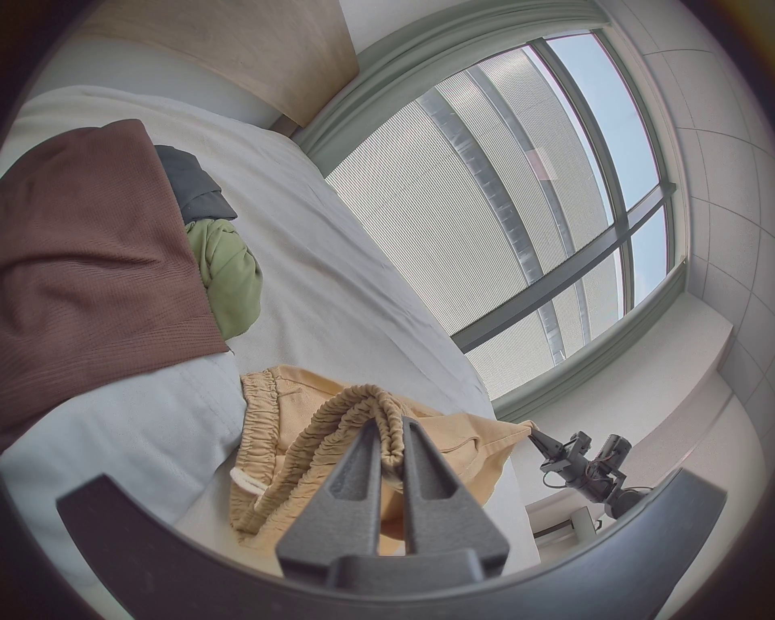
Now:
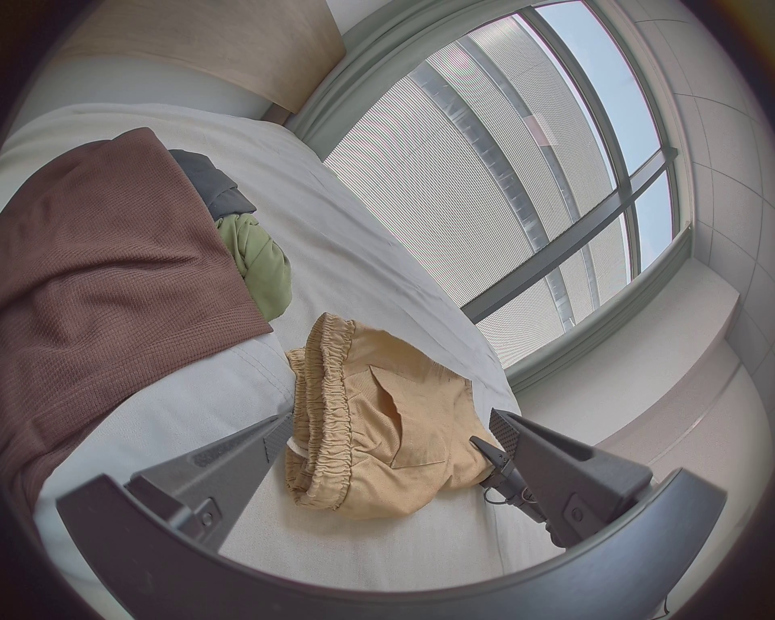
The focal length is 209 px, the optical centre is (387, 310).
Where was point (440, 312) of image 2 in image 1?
[428, 340]
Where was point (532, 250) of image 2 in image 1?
[526, 282]
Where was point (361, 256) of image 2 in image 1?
[348, 276]
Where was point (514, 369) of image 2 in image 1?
[502, 401]
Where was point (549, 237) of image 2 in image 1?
[543, 270]
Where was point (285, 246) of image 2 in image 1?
[263, 258]
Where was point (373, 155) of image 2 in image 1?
[375, 177]
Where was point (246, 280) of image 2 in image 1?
[208, 291]
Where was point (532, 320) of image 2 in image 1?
[522, 352]
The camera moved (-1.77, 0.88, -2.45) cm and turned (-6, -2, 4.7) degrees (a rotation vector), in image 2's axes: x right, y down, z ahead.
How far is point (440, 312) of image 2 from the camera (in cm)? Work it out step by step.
Match in image 1: (428, 340)
Lens distortion: small
Without the rotation = (428, 340) rotated by (6, 2, -4.7) degrees = (437, 314)
Shift in x = 437 − 440 = -3 px, too small to triangulate
Depth ≈ 82.1 cm
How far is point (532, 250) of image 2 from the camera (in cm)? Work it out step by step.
Match in image 1: (526, 282)
Lens distortion: too large to triangulate
Depth ≈ 125.1 cm
